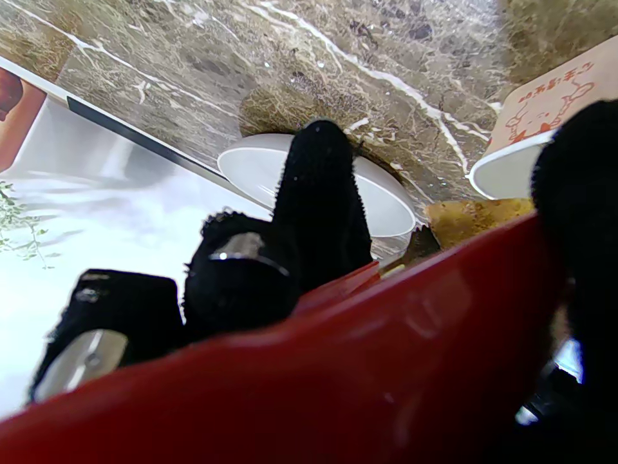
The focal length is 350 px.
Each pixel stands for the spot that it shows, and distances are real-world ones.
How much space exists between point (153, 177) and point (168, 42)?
1.287 ft

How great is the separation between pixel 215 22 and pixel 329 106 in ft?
0.366

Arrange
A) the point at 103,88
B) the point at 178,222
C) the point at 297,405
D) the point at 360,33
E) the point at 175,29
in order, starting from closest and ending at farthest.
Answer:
the point at 297,405
the point at 360,33
the point at 175,29
the point at 103,88
the point at 178,222

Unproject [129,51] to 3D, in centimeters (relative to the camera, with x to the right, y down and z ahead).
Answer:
(-16.9, -17.0, 31.8)

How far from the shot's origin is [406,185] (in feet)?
1.367

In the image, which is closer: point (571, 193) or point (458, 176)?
point (571, 193)

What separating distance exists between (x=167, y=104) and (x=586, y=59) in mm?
384

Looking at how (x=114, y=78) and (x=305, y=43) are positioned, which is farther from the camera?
(x=114, y=78)

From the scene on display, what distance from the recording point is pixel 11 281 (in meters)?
0.515

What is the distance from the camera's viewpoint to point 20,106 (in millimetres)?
499

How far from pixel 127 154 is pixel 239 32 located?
450mm

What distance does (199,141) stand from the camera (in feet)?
1.609

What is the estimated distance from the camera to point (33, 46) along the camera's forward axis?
0.371 metres

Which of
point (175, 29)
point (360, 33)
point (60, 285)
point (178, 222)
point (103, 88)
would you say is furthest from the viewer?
point (178, 222)

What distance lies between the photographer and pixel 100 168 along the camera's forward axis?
581 millimetres

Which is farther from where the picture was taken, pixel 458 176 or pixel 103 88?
pixel 103 88

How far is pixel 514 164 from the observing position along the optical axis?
0.207m

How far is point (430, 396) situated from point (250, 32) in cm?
25.5

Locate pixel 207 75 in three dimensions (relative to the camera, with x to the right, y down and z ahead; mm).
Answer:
(-92, -142, 313)

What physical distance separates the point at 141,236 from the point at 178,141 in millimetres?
208

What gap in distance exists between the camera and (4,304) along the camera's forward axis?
1.671 ft

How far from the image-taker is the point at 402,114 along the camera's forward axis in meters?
0.283

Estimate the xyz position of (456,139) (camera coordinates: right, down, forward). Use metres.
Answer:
(0.118, -0.075, 0.292)
